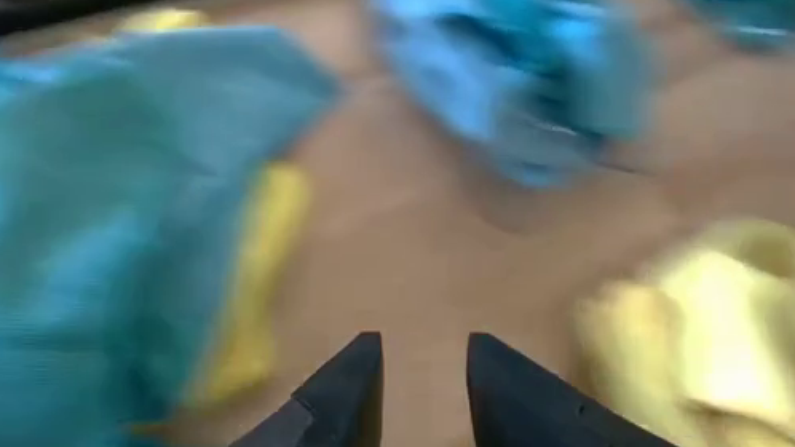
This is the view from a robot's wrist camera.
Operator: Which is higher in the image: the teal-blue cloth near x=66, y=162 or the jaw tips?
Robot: The teal-blue cloth near x=66, y=162 is higher in the image.
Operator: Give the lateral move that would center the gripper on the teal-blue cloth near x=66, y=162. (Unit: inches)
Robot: Roughly 5.5 in to the left.
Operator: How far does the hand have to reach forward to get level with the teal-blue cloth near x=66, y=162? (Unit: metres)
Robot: It's 0.113 m.
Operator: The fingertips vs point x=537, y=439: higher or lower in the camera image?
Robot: The fingertips are higher in the camera image.
